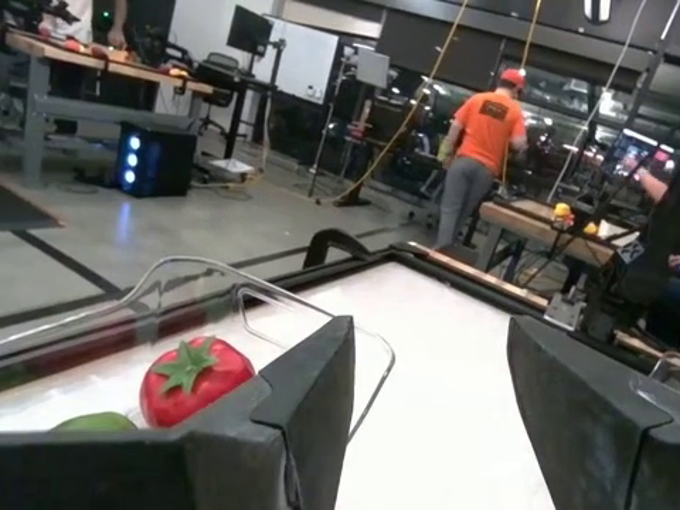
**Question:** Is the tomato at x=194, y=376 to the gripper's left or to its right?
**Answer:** Aligning the TCP with the tomato at x=194, y=376 requires a shift to the left.

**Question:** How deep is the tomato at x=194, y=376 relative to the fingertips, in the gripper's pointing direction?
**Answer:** The gripper's remaining advance to be level with the tomato at x=194, y=376 is 13.9 cm.

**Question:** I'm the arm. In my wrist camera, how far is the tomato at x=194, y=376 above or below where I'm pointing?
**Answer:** The gripper's vertical error to the tomato at x=194, y=376, expressed in its own frame, is 10.5 cm down.

